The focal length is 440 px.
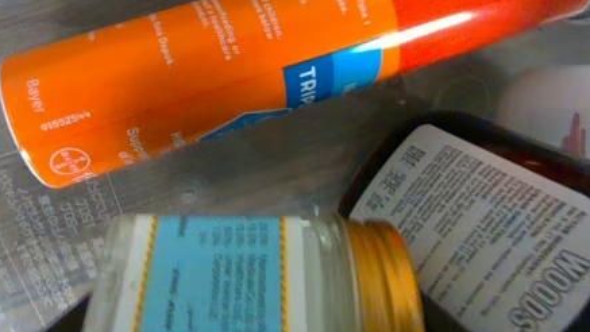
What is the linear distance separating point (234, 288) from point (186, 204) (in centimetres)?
5.9

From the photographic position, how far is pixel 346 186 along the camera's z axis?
0.135 metres

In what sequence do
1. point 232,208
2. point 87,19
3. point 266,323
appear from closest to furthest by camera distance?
point 266,323, point 87,19, point 232,208

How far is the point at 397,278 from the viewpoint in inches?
2.87

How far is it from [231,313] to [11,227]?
7.6cm

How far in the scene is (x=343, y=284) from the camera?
71mm

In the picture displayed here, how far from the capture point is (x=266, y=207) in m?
0.129

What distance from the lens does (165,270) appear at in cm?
6.6

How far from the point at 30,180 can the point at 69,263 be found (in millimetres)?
25

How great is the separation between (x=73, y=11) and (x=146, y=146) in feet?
0.131

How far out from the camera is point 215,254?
0.068m

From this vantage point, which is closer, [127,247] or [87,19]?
[127,247]

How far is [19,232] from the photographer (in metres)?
0.107

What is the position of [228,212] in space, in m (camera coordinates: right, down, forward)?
(-0.019, 0.013, 0.126)

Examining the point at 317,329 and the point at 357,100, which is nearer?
the point at 317,329

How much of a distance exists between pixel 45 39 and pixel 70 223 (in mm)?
47

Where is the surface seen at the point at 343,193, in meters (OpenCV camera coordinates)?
(0.014, 0.008, 0.136)

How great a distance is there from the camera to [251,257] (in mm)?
69

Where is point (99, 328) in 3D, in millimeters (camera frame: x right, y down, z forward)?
(-28, 23, 61)

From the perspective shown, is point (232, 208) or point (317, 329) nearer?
point (317, 329)

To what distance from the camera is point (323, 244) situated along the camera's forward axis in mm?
73

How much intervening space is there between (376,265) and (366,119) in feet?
0.213

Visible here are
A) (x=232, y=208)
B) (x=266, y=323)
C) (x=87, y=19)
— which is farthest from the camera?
(x=232, y=208)
